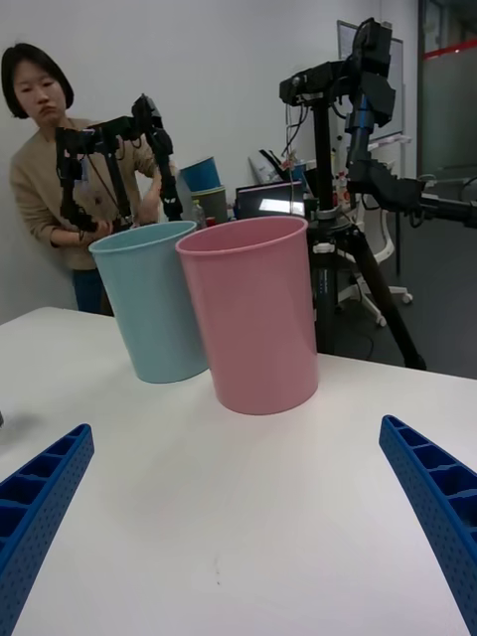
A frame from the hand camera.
**Camera-to-spot at pixel [138, 619] range, in cm? Roughly is fine.**
roughly 30 centimeters

**What distance is the spot at pixel [232, 78] from the camera at, in cm? Roughly is fine.**
roughly 237 centimeters

**Point to any bins, then give the depth in cm.**
[154, 303], 56 centimeters

